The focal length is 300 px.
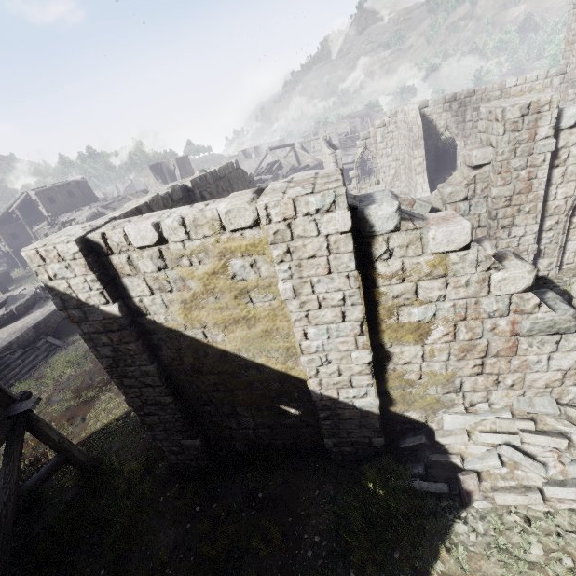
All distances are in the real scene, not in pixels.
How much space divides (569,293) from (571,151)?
3.96 meters

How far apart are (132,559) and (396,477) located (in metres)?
6.77

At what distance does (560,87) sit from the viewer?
60.0 ft

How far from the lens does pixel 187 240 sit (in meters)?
5.22

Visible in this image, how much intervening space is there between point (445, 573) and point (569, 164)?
10.2 meters

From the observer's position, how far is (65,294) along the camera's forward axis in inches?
232

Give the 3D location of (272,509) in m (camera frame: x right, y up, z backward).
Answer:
(-0.37, -5.31, -7.20)

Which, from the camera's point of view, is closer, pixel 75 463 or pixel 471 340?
pixel 471 340

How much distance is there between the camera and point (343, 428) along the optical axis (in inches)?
267

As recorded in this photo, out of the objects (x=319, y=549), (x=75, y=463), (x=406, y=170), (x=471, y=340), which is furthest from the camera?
(x=406, y=170)

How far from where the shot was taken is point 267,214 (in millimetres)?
4434

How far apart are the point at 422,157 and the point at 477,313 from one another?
1653 cm

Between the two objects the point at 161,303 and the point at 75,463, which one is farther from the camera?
the point at 75,463

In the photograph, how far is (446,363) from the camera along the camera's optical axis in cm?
591

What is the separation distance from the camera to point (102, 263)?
5.72m

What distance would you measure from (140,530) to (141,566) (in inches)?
36.1

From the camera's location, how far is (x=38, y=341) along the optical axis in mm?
18502

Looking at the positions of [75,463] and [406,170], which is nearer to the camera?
[75,463]

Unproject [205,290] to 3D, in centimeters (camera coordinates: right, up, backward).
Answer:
(-157, -4, -566)

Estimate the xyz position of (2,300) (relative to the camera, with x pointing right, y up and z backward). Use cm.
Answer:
(-2044, -88, -2133)

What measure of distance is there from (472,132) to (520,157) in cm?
1514

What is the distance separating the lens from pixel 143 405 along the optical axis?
7.44 m

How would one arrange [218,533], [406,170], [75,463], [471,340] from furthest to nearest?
[406,170] → [75,463] → [218,533] → [471,340]
